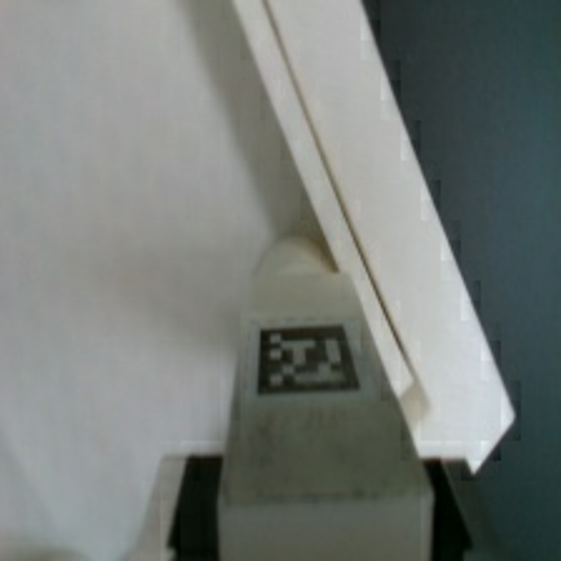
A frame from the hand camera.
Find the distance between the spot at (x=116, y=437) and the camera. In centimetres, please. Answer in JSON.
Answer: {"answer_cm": 15.1}
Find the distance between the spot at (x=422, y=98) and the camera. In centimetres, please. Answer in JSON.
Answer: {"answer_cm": 13.7}
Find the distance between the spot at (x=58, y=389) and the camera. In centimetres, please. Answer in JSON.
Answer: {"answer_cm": 14.8}
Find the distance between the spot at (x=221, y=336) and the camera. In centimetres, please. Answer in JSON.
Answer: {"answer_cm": 14.7}
